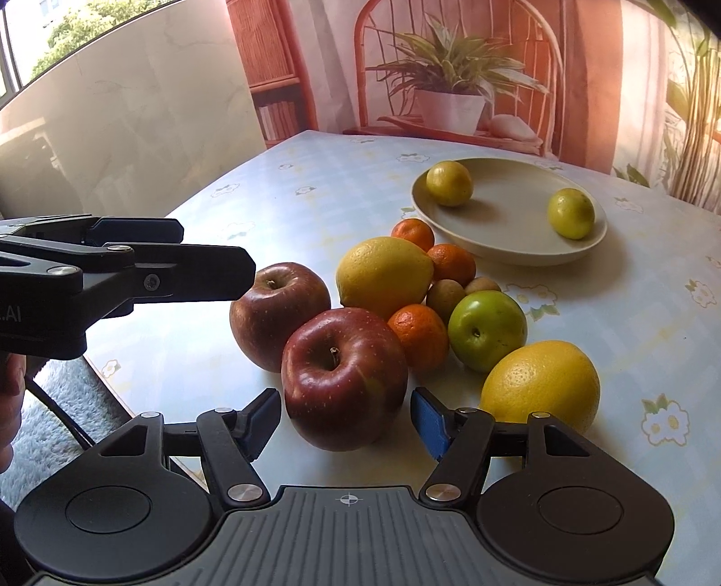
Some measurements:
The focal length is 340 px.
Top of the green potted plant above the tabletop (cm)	17.4
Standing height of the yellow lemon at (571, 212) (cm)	4.6
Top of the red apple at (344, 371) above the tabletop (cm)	7.3
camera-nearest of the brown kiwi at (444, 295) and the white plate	brown kiwi
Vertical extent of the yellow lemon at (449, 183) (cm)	4.7
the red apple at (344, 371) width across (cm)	4.8
